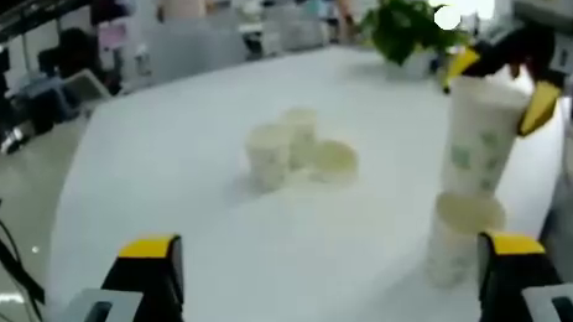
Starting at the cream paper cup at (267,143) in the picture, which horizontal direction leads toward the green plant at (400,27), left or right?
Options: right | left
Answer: right
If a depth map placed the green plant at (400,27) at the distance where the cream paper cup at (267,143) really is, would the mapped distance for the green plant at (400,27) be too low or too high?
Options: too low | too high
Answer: too low
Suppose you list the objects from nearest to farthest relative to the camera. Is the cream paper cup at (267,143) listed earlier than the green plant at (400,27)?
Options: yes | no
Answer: yes
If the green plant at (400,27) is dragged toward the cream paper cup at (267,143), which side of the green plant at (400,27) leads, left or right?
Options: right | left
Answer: left
